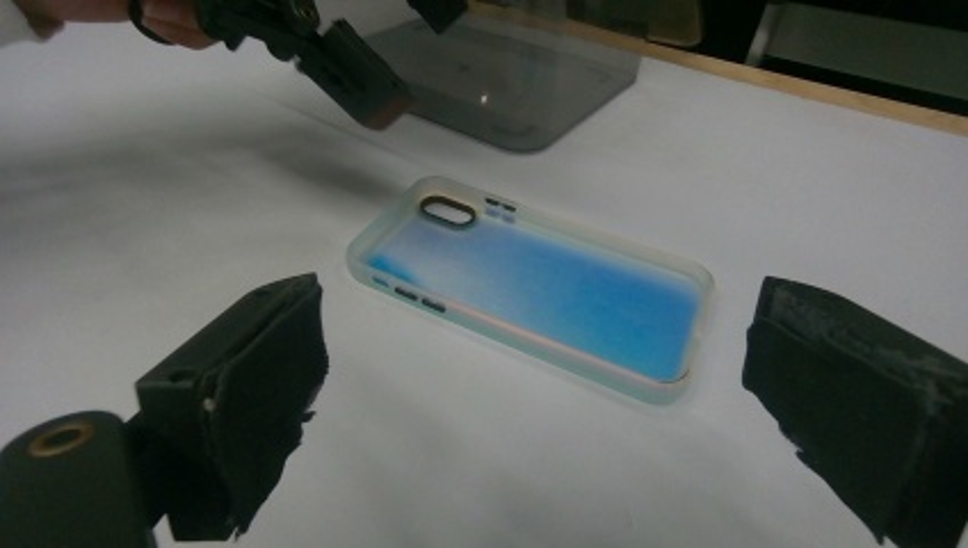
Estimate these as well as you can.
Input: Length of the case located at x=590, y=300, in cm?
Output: 15.4 cm.
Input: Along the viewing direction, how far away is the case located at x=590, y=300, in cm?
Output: 20.8 cm.
